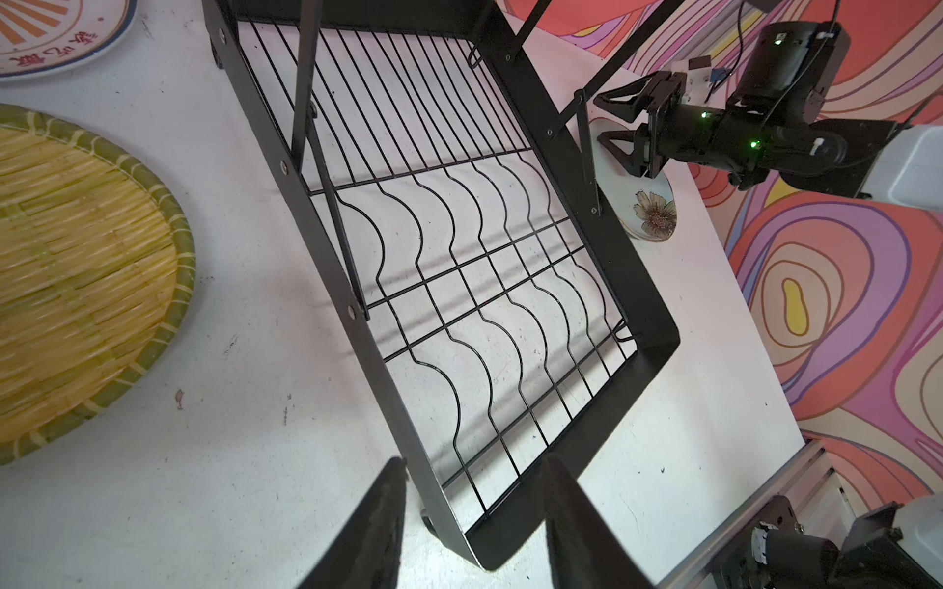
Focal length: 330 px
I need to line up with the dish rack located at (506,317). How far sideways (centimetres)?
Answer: Right by 3.3 centimetres.
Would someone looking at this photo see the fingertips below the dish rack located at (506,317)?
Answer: Yes.
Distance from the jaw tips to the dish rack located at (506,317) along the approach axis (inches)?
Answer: 7.9 inches.
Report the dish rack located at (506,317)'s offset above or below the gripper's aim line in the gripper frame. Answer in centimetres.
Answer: Down by 7.1 centimetres.
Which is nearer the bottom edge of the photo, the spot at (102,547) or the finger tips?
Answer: The spot at (102,547).
